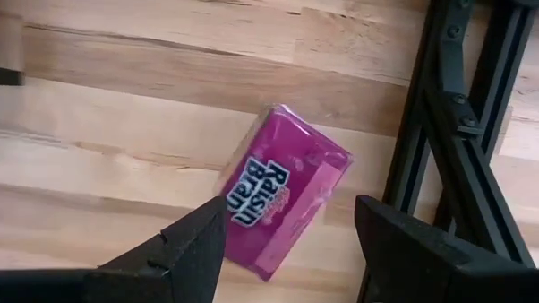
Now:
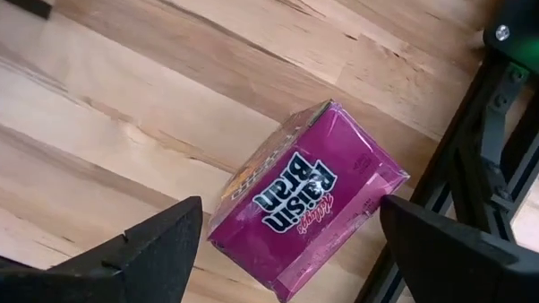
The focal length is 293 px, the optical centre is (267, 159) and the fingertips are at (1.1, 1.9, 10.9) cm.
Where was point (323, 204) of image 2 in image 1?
[281, 196]
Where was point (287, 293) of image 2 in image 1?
[266, 274]
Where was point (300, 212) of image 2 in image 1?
[262, 206]
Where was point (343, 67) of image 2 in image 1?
[294, 44]
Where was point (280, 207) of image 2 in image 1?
[245, 205]
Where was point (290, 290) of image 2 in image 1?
[268, 271]
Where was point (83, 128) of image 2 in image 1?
[80, 169]
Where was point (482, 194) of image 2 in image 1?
[449, 128]
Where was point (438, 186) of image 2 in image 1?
[415, 130]
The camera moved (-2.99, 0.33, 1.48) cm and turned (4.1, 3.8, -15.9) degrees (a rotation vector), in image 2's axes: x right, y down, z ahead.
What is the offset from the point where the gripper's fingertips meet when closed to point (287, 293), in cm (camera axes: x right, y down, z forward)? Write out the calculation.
In image 1: (266, 274)
Lens distortion: small
Without the rotation = (266, 274) rotated by (-4.1, -3.8, 15.9) degrees = (211, 292)
Shift in x = 211 - 287 = -76 px
Pixels from centre = 211 - 267 = -56 px
Depth = (focal length * move right - pixels from centre * move ahead) / shift = (293 * (-2.99) - (-56) * 1.48) / (-76) = (-876.07 - (-82.88)) / (-76) = -793.19 / (-76) = 10.4 cm
Right of the camera = (x - centre x) * depth / focal length = (287 - 267) * 10.4 / 293 = 0.7 cm
Down from the camera = (y - centre y) * depth / focal length = (293 - 159) * 10.4 / 293 = 4.8 cm
Offset = (right, down, depth) - fingertips = (0.7, 4.8, 10.4) - (1.1, 1.9, 10.9) = (-0.4, 2.9, -0.5) cm
Between the fingers? no
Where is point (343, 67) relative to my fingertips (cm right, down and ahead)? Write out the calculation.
In image 1: (294, 44)
Lens distortion: small
Without the rotation = (294, 44) rotated by (-4.1, -3.8, 15.9) degrees = (301, 77)
Shift in x = 301 - 343 = -42 px
Pixels from centre = 301 - 267 = 34 px
Depth = (focal length * move right - pixels from centre * move ahead) / shift = (293 * (-2.99) - 34 * 1.48) / (-42) = (-876.07 - 50.32) / (-42) = -926.39 / (-42) = 22.1 cm
Right of the camera = (x - centre x) * depth / focal length = (343 - 267) * 22.1 / 293 = 5.7 cm
Down from the camera = (y - centre y) * depth / focal length = (67 - 159) * 22.1 / 293 = -6.9 cm
Offset = (right, down, depth) - fingertips = (5.7, -6.9, 22.1) - (1.1, 1.9, 10.9) = (4.6, -8.8, 11.2) cm
Between the fingers? no
